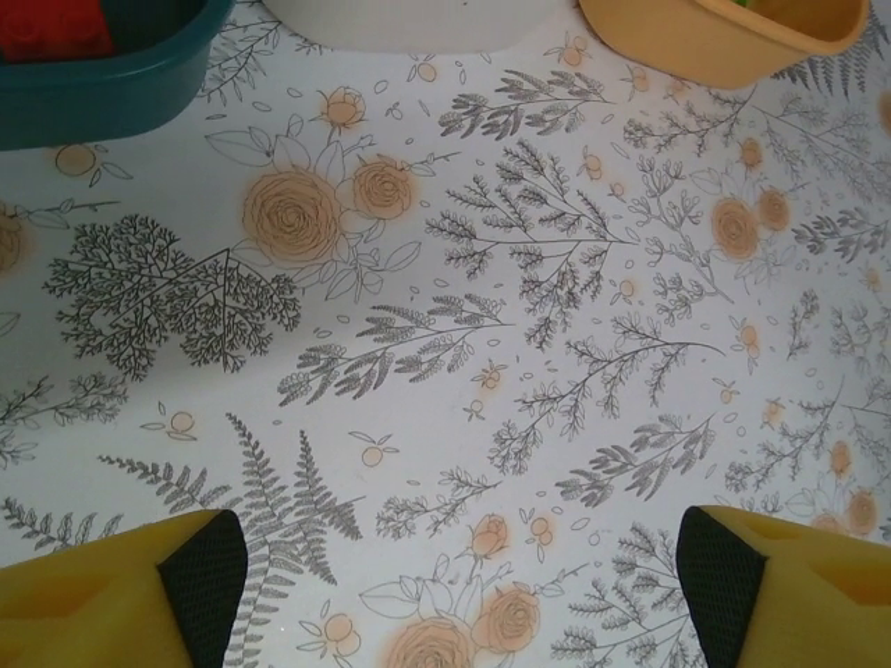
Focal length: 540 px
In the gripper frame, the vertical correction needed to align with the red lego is 0.085 m up.
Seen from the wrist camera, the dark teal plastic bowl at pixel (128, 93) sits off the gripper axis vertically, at 0.067 m up.
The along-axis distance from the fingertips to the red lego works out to 0.131 m.
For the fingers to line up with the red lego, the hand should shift 0.136 m left.
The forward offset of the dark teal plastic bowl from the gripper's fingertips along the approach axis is 0.107 m.
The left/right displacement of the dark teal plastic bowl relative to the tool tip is 0.099 m left.
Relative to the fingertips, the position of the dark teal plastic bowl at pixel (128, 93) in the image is higher.
